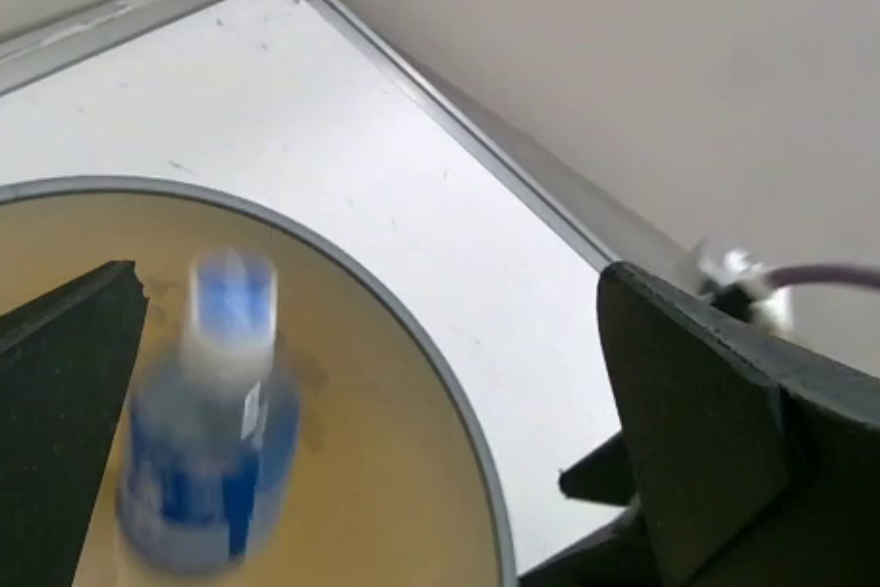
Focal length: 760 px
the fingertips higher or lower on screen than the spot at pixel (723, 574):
higher
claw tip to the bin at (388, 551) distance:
20.6 cm
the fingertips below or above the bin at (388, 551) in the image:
above
